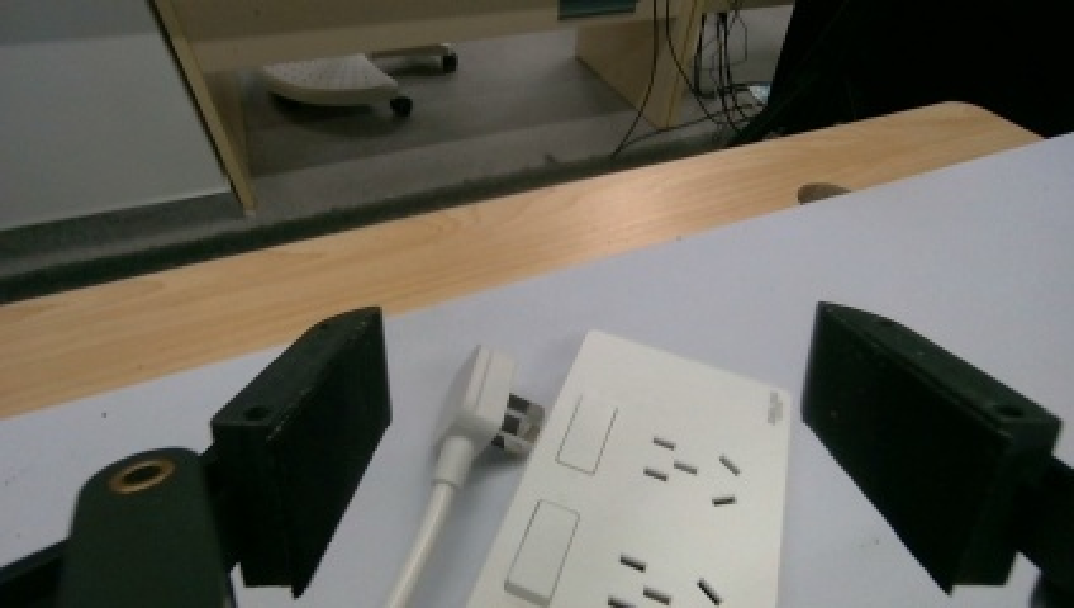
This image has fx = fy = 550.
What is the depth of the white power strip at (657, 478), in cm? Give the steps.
True size ~ 8.6 cm
Edges: (528, 469), (783, 488)
Size in the image = sqrt((783 - 528)**2 + (488 - 469)**2) = 256 px
Depth = focal length * true size / size in the image = 550 * 8.6 / 256 = 18.5 cm
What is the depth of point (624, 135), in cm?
160.1
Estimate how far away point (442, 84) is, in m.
1.784
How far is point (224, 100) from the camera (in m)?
1.319
